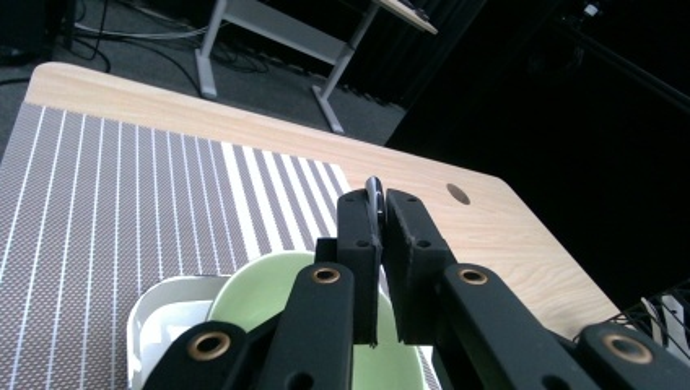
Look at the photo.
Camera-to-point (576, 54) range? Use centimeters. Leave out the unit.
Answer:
141.2
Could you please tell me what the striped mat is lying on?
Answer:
The striped mat is on the wooden table.
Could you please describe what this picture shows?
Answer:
A black robotic gripper holds a thin, shiny object above a light wooden table with a striped mat, a green bowl and a white dish on it.
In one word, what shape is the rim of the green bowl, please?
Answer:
Round
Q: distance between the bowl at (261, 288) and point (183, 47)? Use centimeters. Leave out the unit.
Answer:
194.1
